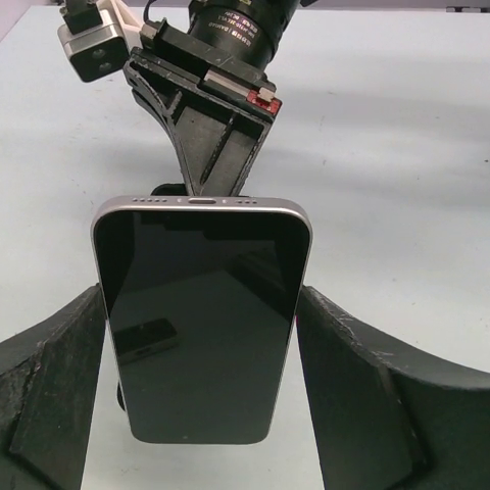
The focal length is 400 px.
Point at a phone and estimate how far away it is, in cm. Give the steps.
Position in the image: (200, 273)
Opposite edges: (108, 320), (293, 320)
Span in pixels = 293 - 108 = 185 px
Physical span ~ 6.9 cm
Distance from the camera = focal length * physical span / span in pixels = 400 * 6.9 / 185 = 14.9 cm
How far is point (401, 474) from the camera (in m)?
0.073
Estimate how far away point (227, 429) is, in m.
0.188
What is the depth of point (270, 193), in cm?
40.4
